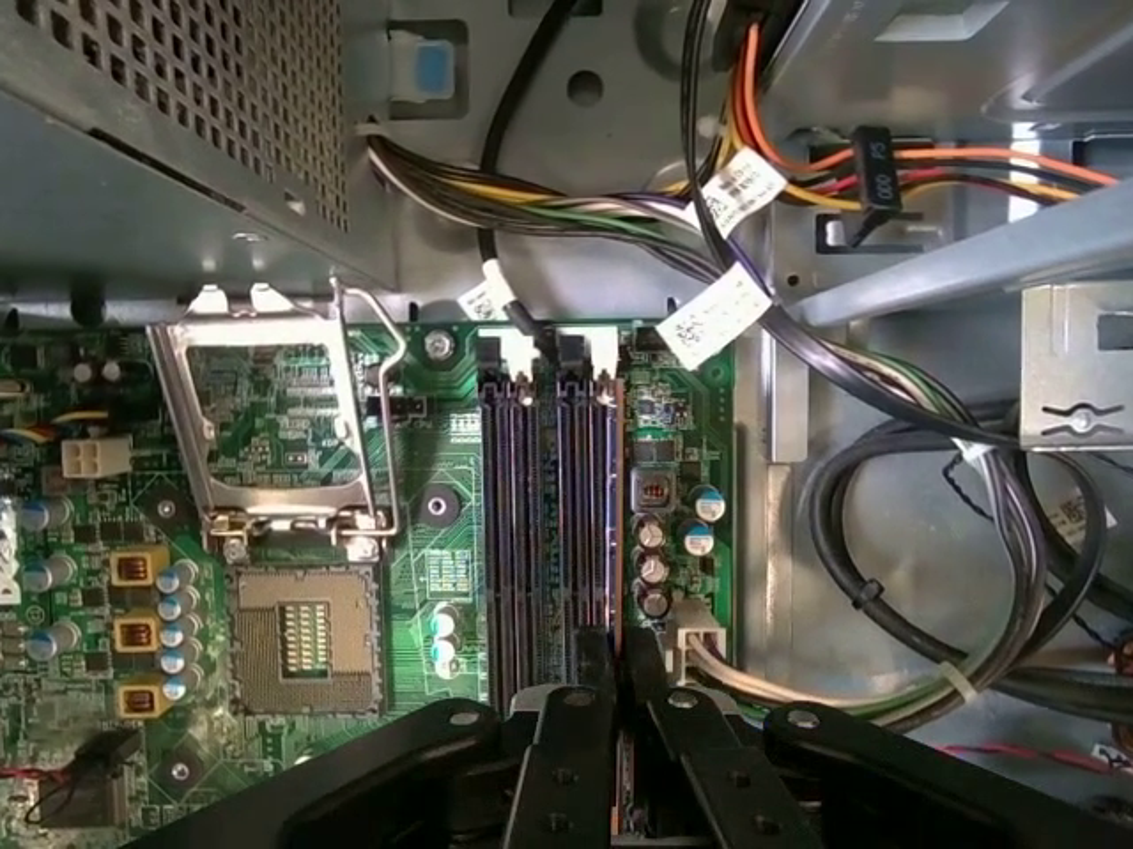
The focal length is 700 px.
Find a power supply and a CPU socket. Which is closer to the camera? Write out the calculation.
Power supply: at (176, 107), depth ≈ 8.8 cm
CPU socket: at (300, 637), depth ≈ 19.2 cm
Comparison: 8.8 < 19.2
Answer: power supply
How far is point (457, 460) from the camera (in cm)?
18.9
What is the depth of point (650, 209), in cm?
17.8
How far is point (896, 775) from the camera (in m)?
0.091
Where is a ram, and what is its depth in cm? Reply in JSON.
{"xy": [615, 512], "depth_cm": 17.9}
